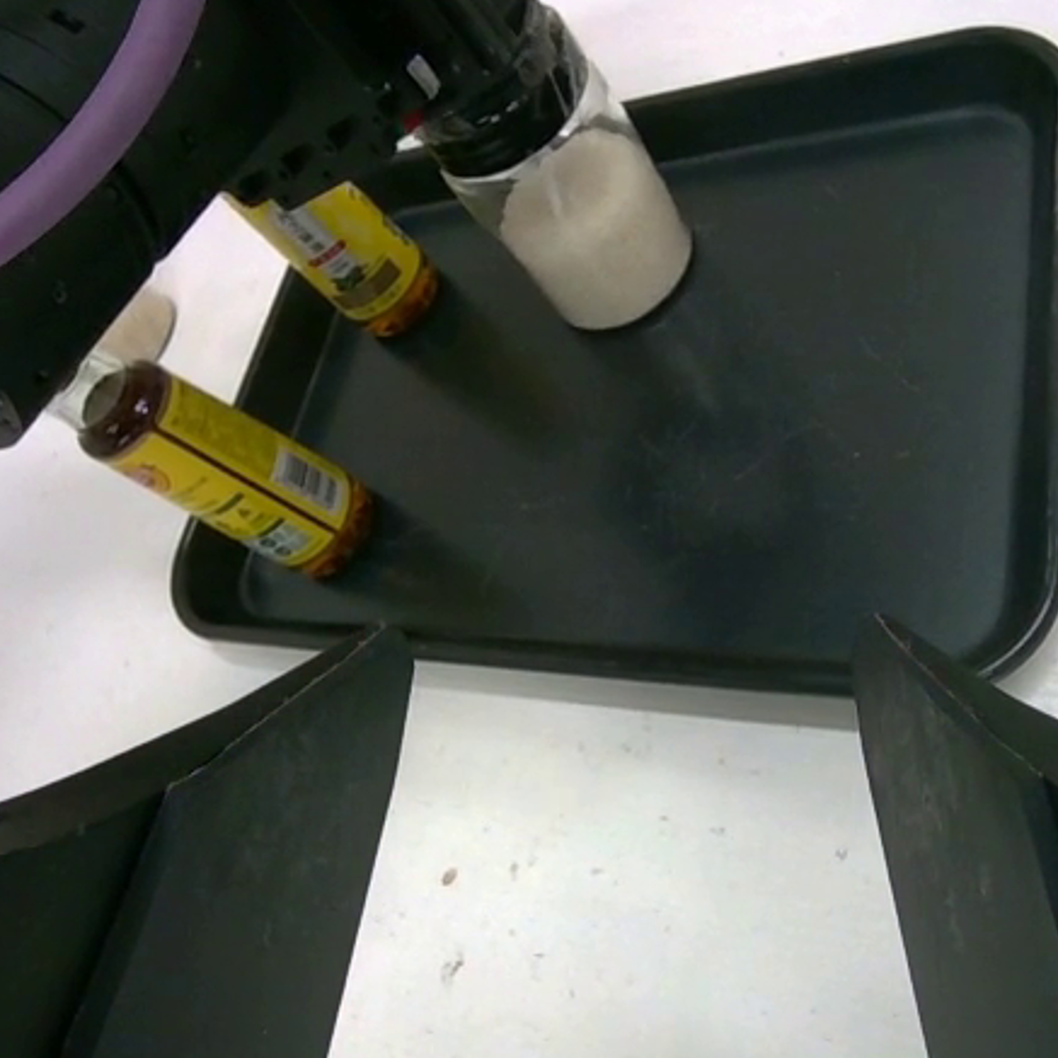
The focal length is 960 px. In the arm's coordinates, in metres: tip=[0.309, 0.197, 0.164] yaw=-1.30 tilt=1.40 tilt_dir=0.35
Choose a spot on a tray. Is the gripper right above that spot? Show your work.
Tray: pixel (681, 497)
Spot straight below the gripper: (864, 819)
Gap right in the picture ≈ -0.049 m
Gap up in the picture ≈ 0.113 m
Picture right, in the arm's axes = (cos(yaw), sin(yaw)) = (cos(-1.30), sin(-1.30)) = (0.267, -0.964)
Picture up, in the arm's axes = (-sin(yaw), cos(yaw)) = (0.964, 0.267)
Move = gap right × picture right + gap up × picture up = -0.049 × (0.267, -0.964) + 0.113 × (0.964, 0.267) = (0.096, 0.077) m
Target = tip + move = (0.309, 0.197) + (0.096, 0.077) = (0.405, 0.274) m
Distance to move = √(0.096² + 0.077²) = 0.123 m
Lined up (within 0.02 m)? 0.123 ≥ 0.02, so no
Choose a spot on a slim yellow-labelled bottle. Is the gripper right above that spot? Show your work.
Slim yellow-labelled bottle: pixel (190, 449)
Spot straight below the gripper: (864, 819)
Gap right in the picture ≈ -0.188 m
Gap up in the picture ≈ 0.122 m
Picture right, in the arm's axes = (cos(yaw), sin(yaw)) = (cos(-1.30), sin(-1.30)) = (0.267, -0.964)
Picture up, in the arm's axes = (-sin(yaw), cos(yaw)) = (0.964, 0.267)
Move = gap right × picture right + gap up × picture up = -0.188 × (0.267, -0.964) + 0.122 × (0.964, 0.267) = (0.067, 0.214) m
Target = tip + move = (0.309, 0.197) + (0.067, 0.214) = (0.376, 0.411) m
Distance to move = √(0.067² + 0.214²) = 0.224 m
Lined up (within 0.02 m)? 0.224 ≥ 0.02, so no
